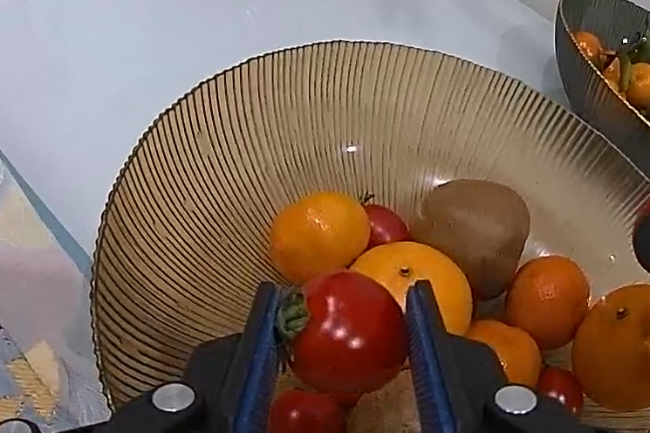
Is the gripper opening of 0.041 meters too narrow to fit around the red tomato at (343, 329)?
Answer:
No
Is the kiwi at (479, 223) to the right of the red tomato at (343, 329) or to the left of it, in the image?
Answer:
Right
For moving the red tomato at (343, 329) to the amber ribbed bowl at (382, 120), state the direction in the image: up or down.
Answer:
Up
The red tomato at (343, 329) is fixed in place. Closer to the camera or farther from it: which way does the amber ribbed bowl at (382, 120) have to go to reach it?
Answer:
Closer
